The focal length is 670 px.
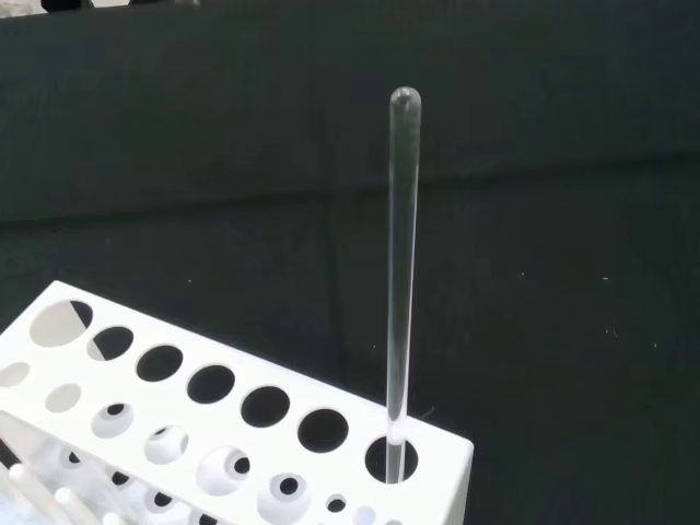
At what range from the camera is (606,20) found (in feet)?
2.217

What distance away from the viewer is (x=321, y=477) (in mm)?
269

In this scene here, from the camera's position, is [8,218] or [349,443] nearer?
[349,443]

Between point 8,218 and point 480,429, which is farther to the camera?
point 8,218

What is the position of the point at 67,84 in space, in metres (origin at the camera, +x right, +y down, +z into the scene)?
(-0.273, -0.171, 0.644)

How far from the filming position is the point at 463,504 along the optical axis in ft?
1.017

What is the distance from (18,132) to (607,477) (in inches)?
21.34

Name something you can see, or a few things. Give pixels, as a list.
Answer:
- glass rod [401, 272]

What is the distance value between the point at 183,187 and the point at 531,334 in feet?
0.954

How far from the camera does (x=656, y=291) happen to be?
0.439 m

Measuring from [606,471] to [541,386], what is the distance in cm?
5.8

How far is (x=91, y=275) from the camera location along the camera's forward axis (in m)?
0.474

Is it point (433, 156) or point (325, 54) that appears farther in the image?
point (325, 54)

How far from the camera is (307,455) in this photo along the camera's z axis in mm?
276

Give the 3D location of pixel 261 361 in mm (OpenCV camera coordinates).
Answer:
(-42, 45, 309)

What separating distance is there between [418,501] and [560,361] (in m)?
0.180

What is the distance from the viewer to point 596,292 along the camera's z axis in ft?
1.445

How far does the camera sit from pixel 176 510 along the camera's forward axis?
13.79 inches
